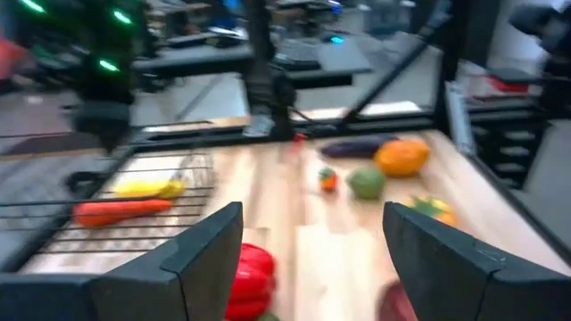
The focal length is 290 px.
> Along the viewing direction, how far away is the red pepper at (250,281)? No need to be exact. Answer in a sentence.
Seen from the camera, the red pepper at (250,281) lies at a depth of 29 centimeters.
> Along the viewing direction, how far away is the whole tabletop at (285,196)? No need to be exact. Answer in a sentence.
Seen from the camera, the whole tabletop at (285,196) lies at a depth of 51 centimeters.
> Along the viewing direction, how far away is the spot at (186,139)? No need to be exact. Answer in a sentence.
Seen from the camera, the spot at (186,139) lies at a depth of 72 centimeters.
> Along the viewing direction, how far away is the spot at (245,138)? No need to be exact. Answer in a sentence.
Seen from the camera, the spot at (245,138) lies at a depth of 69 centimeters.
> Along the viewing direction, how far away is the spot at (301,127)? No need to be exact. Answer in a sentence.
Seen from the camera, the spot at (301,127) lies at a depth of 70 centimeters.
